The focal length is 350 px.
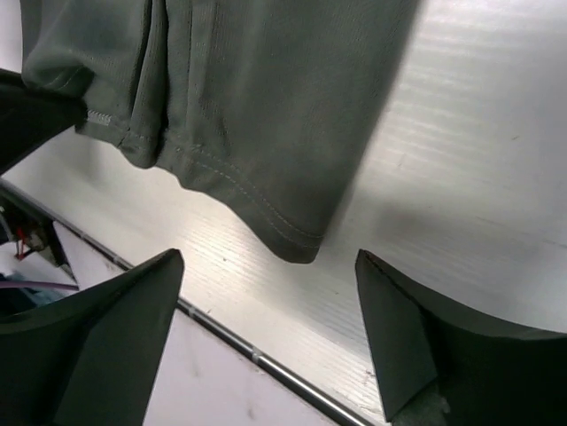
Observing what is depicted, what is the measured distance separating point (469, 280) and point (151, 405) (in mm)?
494

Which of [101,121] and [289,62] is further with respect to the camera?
[101,121]

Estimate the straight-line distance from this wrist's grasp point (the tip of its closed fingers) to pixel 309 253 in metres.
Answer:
0.028

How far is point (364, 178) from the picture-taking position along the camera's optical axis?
140 mm

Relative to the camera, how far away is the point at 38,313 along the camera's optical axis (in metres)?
0.077

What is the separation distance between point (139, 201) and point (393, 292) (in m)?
0.204

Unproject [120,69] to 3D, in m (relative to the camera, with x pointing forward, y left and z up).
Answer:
(0.178, 0.085, 0.077)

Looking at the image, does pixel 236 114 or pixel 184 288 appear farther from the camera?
pixel 184 288

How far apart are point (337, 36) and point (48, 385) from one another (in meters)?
0.125

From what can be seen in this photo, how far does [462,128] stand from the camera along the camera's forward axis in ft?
0.368

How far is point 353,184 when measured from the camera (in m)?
0.144

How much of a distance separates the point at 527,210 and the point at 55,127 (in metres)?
0.245

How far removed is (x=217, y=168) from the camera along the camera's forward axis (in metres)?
0.180

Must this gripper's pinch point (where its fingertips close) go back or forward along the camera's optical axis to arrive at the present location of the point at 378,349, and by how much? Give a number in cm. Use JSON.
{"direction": "back", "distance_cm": 3.6}

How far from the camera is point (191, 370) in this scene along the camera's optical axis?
32.8 cm

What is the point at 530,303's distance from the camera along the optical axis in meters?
0.125

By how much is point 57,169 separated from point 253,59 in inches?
9.95

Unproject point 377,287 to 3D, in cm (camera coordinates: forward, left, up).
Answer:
(11.6, -3.1, -2.3)

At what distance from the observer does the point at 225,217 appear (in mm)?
201

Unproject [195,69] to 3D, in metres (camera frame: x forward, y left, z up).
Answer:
(0.159, 0.041, 0.068)

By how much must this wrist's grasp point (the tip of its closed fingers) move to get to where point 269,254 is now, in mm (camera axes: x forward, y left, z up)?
(44, 2, -3)

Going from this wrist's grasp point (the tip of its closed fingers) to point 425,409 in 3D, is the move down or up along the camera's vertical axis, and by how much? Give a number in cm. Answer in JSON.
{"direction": "down", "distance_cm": 2.6}

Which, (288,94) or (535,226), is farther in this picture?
(288,94)

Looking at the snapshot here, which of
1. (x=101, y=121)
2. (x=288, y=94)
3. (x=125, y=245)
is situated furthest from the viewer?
(x=125, y=245)

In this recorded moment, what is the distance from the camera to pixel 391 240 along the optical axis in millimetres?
146

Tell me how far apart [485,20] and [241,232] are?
0.146 m

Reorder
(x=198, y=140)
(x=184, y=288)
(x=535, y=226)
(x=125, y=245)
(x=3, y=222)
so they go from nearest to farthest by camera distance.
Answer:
(x=535, y=226), (x=198, y=140), (x=184, y=288), (x=125, y=245), (x=3, y=222)
